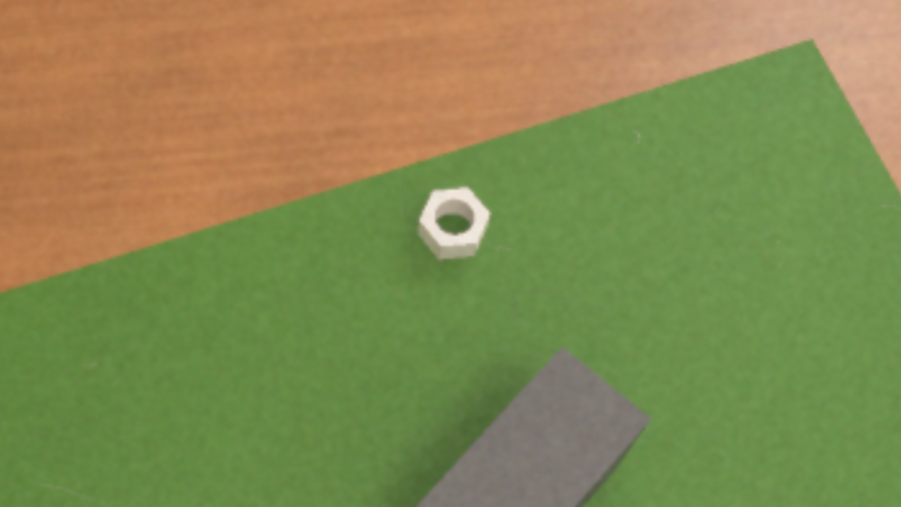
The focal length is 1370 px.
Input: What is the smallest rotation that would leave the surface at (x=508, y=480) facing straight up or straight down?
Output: 0 degrees.
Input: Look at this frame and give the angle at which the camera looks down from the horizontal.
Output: 65 degrees.
